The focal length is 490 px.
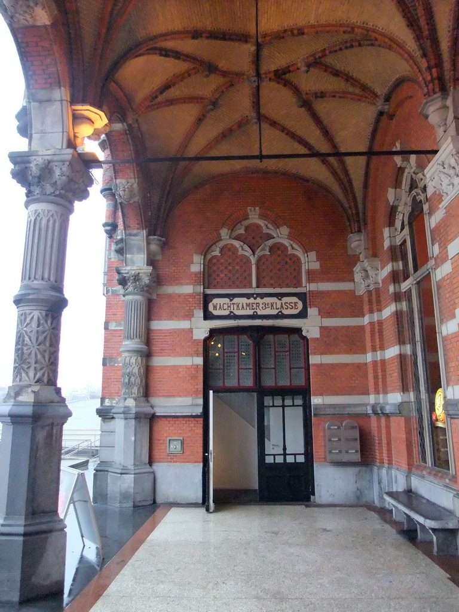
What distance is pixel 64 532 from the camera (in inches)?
182

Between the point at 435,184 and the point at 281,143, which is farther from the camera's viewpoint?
the point at 281,143

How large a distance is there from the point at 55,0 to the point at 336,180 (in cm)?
579

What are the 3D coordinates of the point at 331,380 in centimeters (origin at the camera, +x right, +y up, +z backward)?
(189, -138, -916)

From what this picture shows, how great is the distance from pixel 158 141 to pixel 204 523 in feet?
21.2

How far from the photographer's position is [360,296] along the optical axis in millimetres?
9414

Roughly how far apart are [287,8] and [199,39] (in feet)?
4.01

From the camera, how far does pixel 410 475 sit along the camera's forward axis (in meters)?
7.23

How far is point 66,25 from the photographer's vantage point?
526 cm

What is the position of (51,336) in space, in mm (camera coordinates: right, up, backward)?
(-1769, -299, -4895)

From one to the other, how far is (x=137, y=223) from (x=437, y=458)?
6439mm

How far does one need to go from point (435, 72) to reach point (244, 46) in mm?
2853

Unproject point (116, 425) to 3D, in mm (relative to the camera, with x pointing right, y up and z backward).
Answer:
(-2042, -2150, -8898)

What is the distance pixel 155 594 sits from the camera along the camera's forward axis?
14.7ft

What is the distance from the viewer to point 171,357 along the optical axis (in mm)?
9336

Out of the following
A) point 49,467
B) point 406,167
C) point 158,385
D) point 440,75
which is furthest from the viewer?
point 158,385

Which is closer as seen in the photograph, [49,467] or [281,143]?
[49,467]

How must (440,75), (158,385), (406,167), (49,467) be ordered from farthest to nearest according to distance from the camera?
1. (158,385)
2. (406,167)
3. (440,75)
4. (49,467)

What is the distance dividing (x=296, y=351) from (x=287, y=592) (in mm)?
5372

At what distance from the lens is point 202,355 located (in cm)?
933

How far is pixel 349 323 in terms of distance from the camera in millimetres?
9375

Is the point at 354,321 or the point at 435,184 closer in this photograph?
the point at 435,184

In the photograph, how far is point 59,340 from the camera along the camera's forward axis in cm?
502
